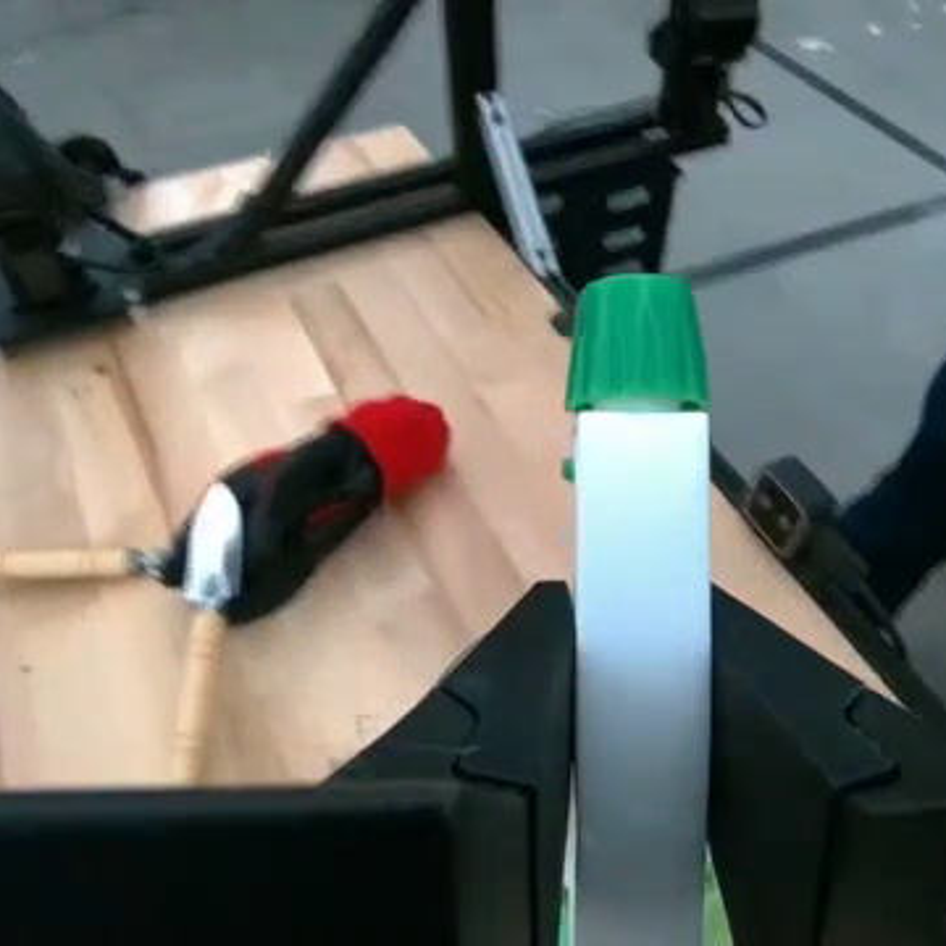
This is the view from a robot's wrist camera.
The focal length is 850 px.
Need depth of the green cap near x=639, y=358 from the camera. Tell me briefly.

Along the camera's viewing axis, the green cap near x=639, y=358 is 8.7 centimetres out.

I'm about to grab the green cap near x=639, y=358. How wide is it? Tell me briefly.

For the green cap near x=639, y=358, the width is 1.3 centimetres.

